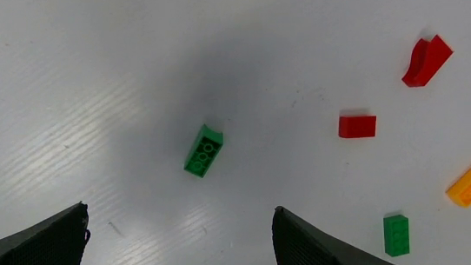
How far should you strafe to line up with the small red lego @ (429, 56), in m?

0.176 meters to the right.

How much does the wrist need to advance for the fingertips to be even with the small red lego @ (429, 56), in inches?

5.5 inches.

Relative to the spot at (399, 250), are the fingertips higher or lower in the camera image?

Higher.

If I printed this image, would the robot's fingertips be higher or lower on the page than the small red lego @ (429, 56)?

Lower.

